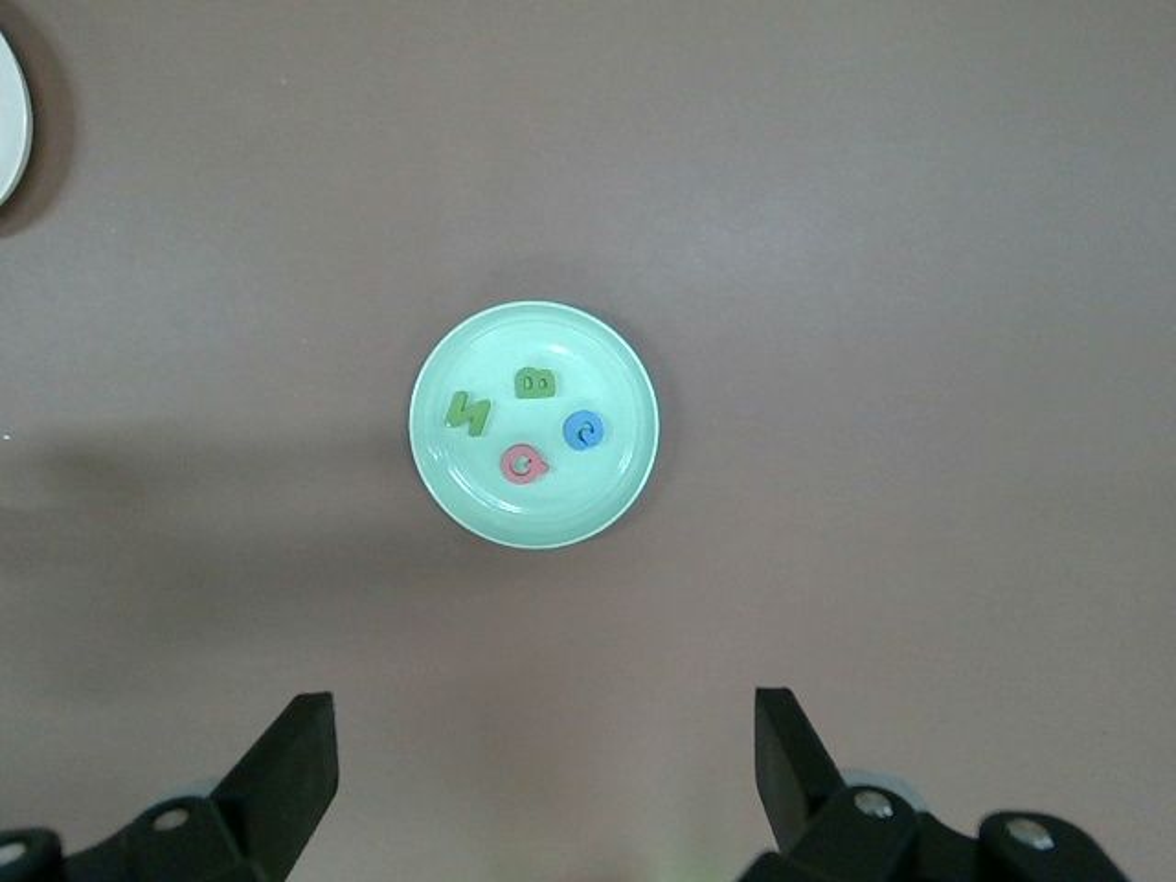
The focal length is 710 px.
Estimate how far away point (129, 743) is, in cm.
64.4
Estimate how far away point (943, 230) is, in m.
0.556
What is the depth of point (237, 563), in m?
0.614
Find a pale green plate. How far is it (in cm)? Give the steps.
Pixel: (618, 506)
Opposite edges: (408, 425), (658, 425)
Size in the image = 658 − 408 = 250 px
Real size ≈ 19.9 cm
Distance from the camera = focal length × real size ÷ size in the image = 710 × 19.9 ÷ 250 = 56.5 cm
